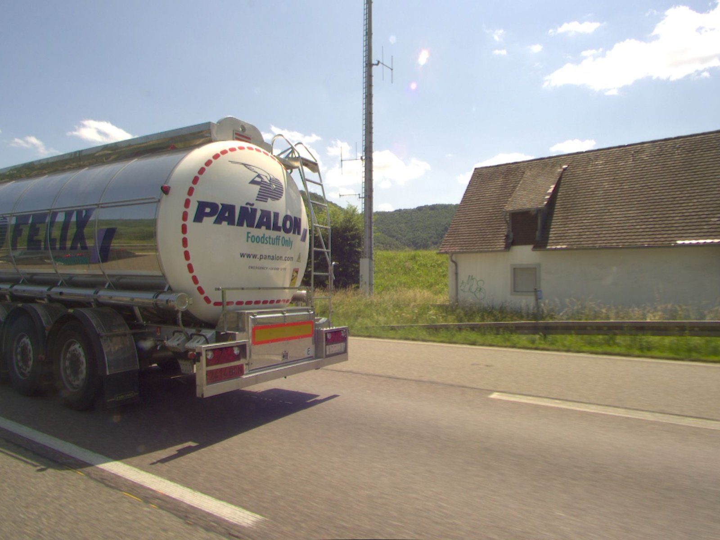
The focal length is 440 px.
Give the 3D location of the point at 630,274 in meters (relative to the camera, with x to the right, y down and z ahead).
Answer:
(9.44, 0.17, 15.22)

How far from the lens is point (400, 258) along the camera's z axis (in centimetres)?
3496

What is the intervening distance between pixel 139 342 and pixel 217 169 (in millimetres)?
2159

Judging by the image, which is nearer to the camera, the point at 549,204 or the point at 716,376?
the point at 716,376

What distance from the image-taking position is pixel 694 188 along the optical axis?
49.8 ft

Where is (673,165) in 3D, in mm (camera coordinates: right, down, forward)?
(11683, -3728, 16311)

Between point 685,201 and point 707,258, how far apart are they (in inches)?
85.0

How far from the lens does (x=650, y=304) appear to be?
1487cm

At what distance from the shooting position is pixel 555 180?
18.4 meters

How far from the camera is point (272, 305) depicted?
16.8 ft

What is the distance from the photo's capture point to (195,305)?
4.27m

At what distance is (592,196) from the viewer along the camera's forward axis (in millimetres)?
17213

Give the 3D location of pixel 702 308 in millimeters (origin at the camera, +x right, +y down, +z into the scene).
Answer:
(11015, 1188, 13975)

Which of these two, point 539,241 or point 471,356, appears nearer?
point 471,356

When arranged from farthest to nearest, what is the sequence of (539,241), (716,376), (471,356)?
(539,241), (471,356), (716,376)

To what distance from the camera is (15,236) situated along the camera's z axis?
6.46 metres

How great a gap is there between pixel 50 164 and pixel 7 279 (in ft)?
6.12

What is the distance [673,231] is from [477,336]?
855 centimetres

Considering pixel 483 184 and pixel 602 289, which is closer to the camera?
pixel 602 289

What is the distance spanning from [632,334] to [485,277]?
30.0 ft

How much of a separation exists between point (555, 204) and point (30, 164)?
17011 mm

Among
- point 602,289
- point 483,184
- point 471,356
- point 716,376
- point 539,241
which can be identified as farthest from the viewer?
point 483,184

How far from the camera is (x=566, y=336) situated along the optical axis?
10.2 meters
